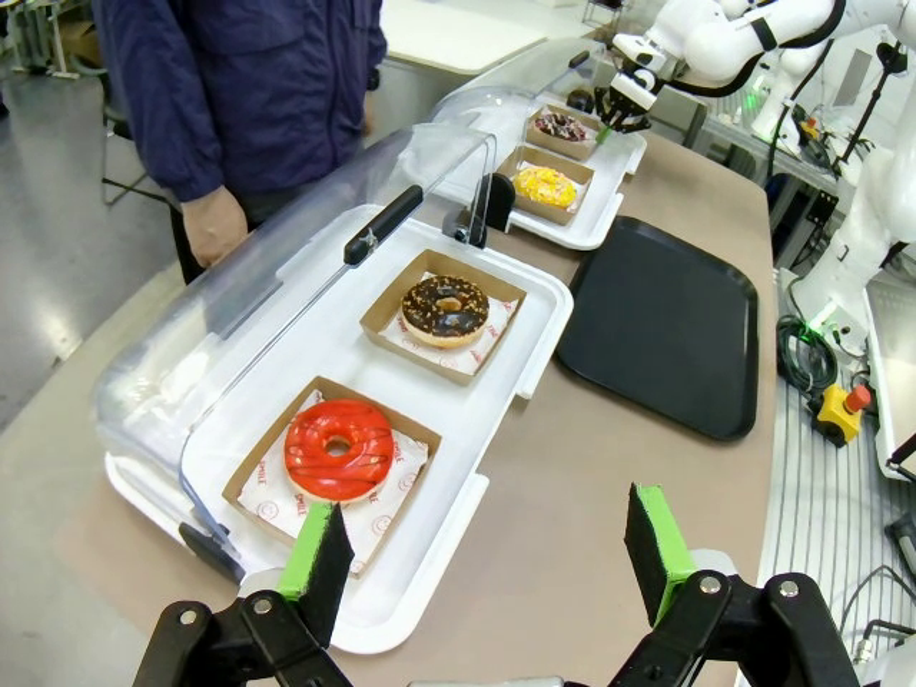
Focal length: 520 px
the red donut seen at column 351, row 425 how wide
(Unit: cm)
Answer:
about 9.2 centimeters
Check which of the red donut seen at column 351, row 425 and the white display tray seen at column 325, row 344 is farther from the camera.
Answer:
the white display tray
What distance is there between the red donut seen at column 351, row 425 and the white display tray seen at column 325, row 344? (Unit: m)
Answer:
about 0.125 meters
